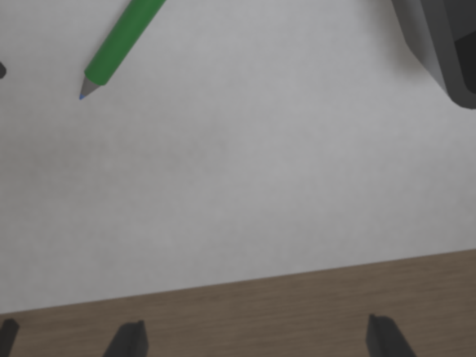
To aim straight at the marker, how far up or down in the gripper frame should the gripper travel?
up: 4.1 centimeters
Going 10 centimeters along the direction the fingers point: short of the marker still? True or false?
true
Is 10 centimeters more than the distance from the fingertips to point [25, 75]? True or false?
false
Figure out whether the marker lies left or right of the hand.
left
